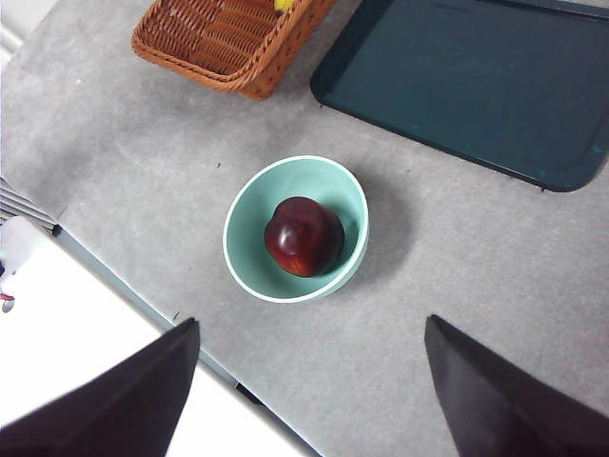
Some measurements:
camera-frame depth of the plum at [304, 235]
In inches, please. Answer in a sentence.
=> The camera sees the plum at [304, 235] at a depth of 12.6 in.
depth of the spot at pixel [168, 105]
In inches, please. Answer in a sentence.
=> The camera sees the spot at pixel [168, 105] at a depth of 20.1 in.
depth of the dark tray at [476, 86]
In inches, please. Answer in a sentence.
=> The camera sees the dark tray at [476, 86] at a depth of 14.6 in.
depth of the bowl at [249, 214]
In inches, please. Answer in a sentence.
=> The camera sees the bowl at [249, 214] at a depth of 14.7 in.
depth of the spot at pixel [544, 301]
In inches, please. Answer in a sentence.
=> The camera sees the spot at pixel [544, 301] at a depth of 11.7 in.
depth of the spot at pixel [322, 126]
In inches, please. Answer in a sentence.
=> The camera sees the spot at pixel [322, 126] at a depth of 16.6 in.
